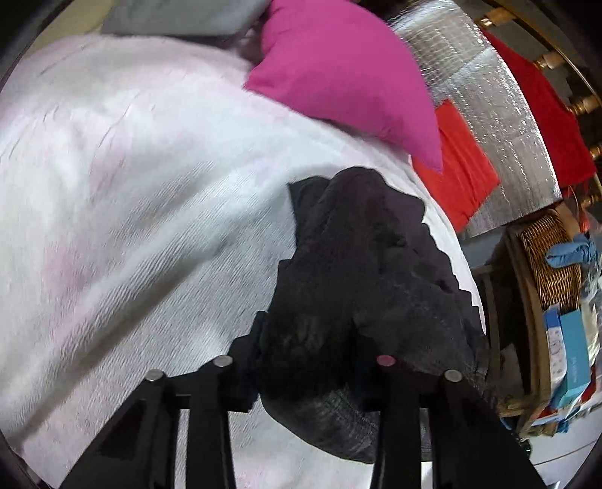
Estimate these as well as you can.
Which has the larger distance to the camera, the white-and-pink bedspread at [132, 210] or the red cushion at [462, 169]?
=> The red cushion.
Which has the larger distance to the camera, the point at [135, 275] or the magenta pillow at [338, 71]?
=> The magenta pillow at [338, 71].
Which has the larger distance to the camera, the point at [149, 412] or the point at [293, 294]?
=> The point at [293, 294].
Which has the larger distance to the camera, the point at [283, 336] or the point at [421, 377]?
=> The point at [283, 336].
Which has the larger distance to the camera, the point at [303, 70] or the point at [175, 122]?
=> The point at [303, 70].
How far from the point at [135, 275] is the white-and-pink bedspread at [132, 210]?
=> Around 4.4 centimetres.
